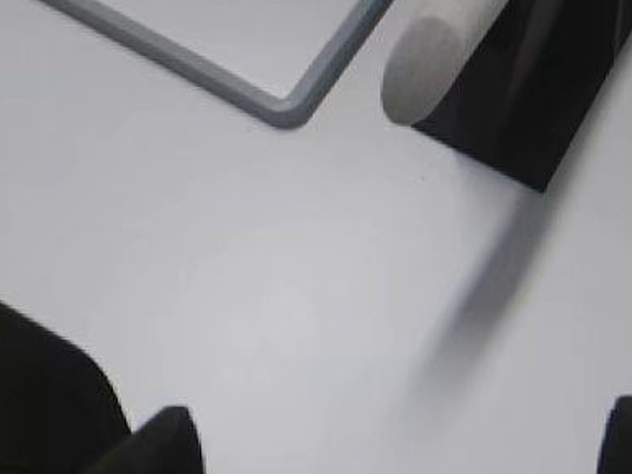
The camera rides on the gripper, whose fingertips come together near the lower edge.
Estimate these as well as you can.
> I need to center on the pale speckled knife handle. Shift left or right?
right
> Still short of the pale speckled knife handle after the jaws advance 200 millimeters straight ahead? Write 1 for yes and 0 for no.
0
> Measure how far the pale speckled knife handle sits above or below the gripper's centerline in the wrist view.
up: 51 millimeters
